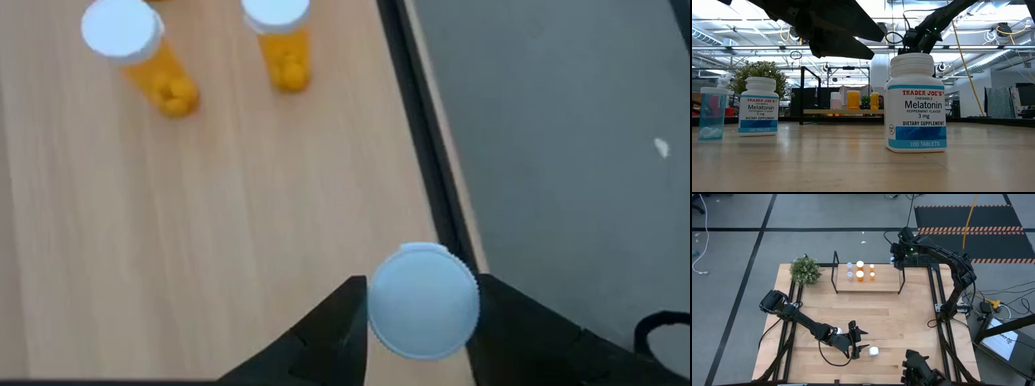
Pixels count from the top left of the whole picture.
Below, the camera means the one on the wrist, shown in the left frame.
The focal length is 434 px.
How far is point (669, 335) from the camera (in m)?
1.075
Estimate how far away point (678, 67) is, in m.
1.283
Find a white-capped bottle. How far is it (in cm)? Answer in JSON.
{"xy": [422, 302], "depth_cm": 9.9}
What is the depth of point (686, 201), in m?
1.201
